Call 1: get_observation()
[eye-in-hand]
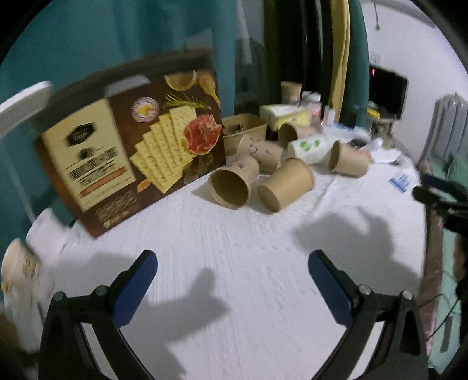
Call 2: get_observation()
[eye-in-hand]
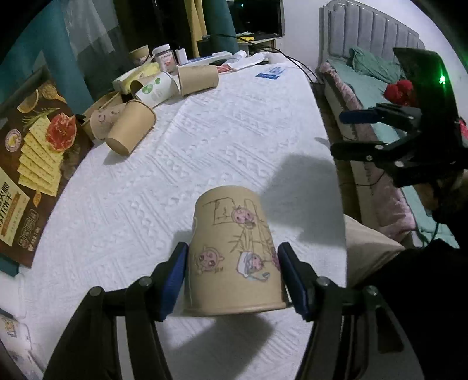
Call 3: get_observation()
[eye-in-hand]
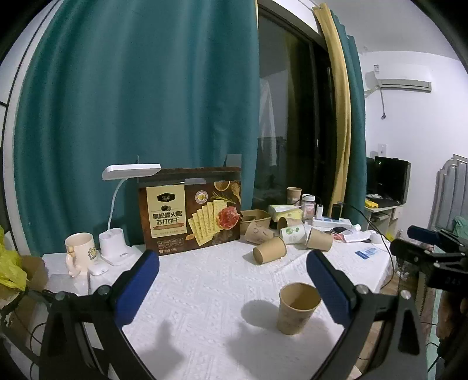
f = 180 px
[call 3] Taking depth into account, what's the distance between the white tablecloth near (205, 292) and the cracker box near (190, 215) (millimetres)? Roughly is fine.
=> 236 mm
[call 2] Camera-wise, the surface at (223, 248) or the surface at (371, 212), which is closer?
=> the surface at (223, 248)
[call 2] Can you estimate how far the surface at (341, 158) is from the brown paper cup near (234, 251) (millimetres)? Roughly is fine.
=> 129 mm
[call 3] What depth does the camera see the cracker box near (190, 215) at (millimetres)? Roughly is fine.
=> 523 mm
